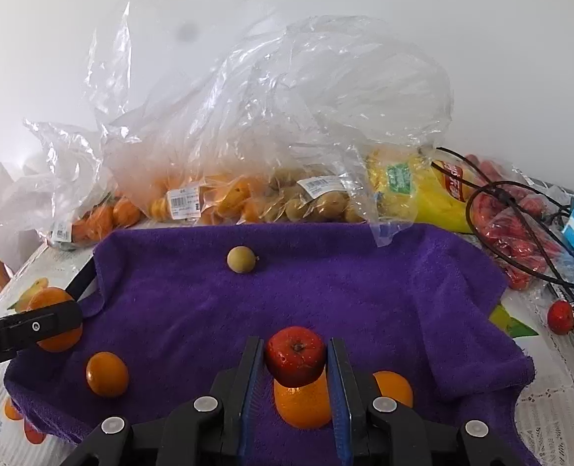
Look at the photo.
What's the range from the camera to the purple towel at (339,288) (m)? 0.238 m.
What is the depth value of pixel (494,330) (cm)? 14.2 cm.
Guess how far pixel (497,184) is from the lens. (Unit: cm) 26.8 cm.
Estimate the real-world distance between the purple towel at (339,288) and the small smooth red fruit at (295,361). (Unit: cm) 14.1 cm.
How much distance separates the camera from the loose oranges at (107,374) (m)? 0.162 m.
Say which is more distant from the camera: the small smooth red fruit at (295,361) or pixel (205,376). Pixel (205,376).
